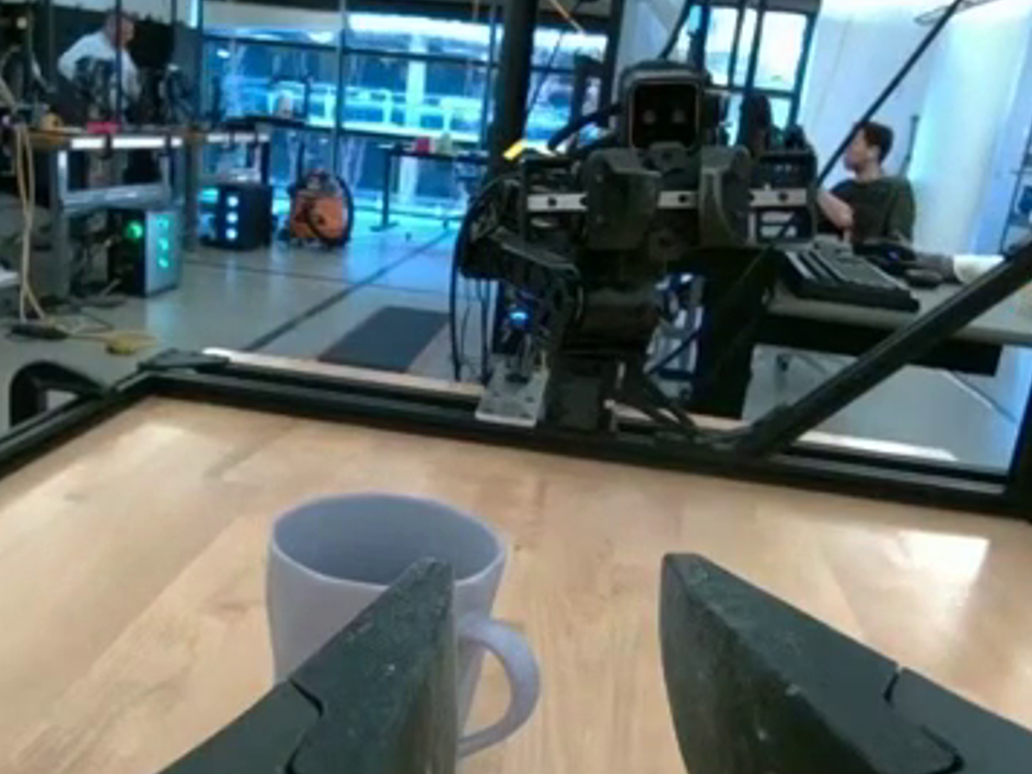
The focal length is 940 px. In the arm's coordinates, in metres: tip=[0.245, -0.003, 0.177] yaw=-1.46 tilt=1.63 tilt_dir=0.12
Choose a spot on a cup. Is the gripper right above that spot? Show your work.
Cup: pixel (352, 540)
Where the gripper would land: below the picture
Gap right in the picture ≈ -0.045 m
Gap up in the picture ≈ 0.257 m
Picture right, in the arm's axes = (cos(yaw), sin(yaw)) = (cos(-1.46), sin(-1.46)) = (0.111, -0.994)
Picture up, in the arm's axes = (-sin(yaw), cos(yaw)) = (0.994, 0.111)
Move = gap right · picture right + gap up · picture up = -0.045 · (0.111, -0.994) + 0.257 · (0.994, 0.111) = (0.250, 0.073) m
New position = tip + move = (0.245, -0.003) + (0.250, 0.073) = (0.495, 0.070) m
Length of the move = √(0.250² + 0.073²) = 0.260 m
Lined up (within 0.02 m)? 0.260 ≥ 0.02, so no
